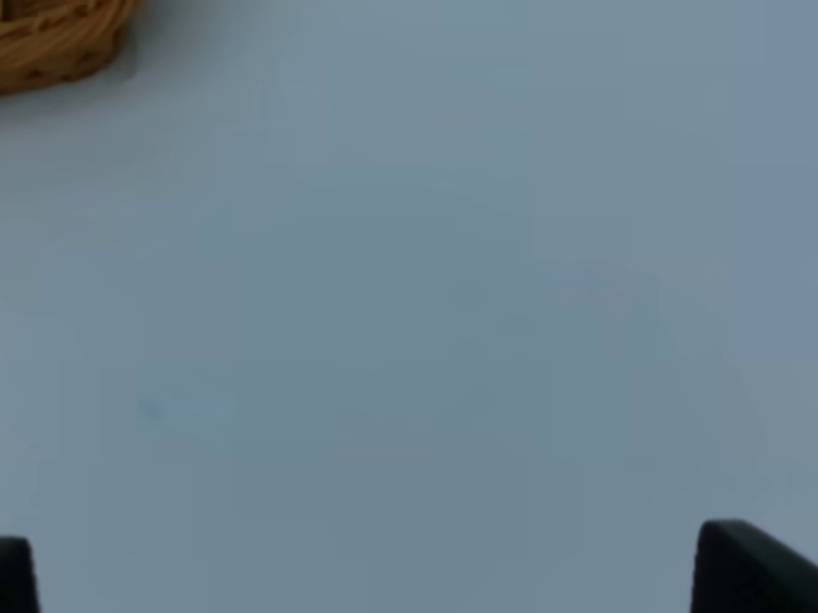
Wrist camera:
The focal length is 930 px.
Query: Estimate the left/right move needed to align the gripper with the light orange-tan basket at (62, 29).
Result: Around 10.1 centimetres to the left.
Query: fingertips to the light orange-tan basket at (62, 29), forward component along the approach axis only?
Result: That'd be 29.0 centimetres.
